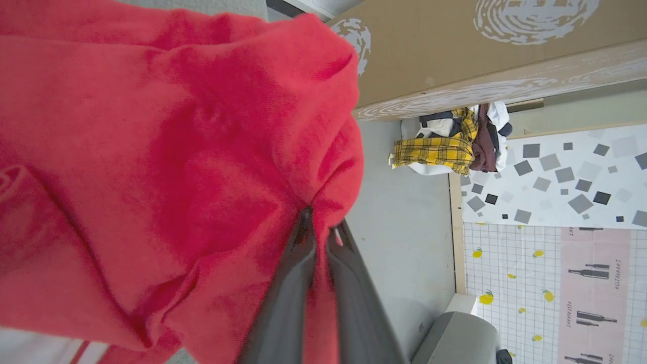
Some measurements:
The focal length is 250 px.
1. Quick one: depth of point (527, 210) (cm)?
About 130.6 cm
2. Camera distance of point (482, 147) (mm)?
About 937 mm
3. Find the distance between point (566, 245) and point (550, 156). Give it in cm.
About 47.1 cm
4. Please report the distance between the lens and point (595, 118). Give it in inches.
About 44.3 in
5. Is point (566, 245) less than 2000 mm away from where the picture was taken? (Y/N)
Y
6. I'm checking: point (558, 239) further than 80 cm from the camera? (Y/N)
Y
